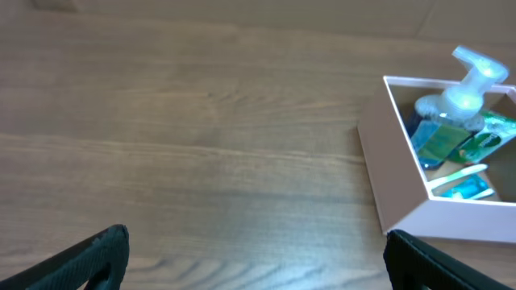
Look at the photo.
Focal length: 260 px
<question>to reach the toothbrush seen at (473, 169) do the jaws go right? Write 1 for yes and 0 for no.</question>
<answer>1</answer>
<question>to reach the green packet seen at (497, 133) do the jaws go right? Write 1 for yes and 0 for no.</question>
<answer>1</answer>
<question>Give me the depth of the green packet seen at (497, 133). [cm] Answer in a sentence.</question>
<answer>In this image, the depth of the green packet seen at (497, 133) is roughly 33.6 cm.</answer>
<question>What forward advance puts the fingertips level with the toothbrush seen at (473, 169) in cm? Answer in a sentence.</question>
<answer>The approach depth from the fingertips to the toothbrush seen at (473, 169) is about 25.5 cm.</answer>
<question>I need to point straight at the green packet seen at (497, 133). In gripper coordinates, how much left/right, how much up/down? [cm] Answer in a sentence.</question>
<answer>The alignment correction needed for the green packet seen at (497, 133) in the tool frame is 30.9 cm right and 6.1 cm down.</answer>
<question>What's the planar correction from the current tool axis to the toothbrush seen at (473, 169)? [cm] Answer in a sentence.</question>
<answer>The sideways and vertical offset from the gripper's axis to the toothbrush seen at (473, 169) is 31.4 cm right and 12.6 cm down.</answer>
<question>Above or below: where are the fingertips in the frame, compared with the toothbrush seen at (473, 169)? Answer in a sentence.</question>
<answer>The fingertips appear below the toothbrush seen at (473, 169) in the frame.</answer>
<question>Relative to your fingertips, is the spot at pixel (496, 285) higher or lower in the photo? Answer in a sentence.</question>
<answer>The spot at pixel (496, 285) is lower in the photo.</answer>
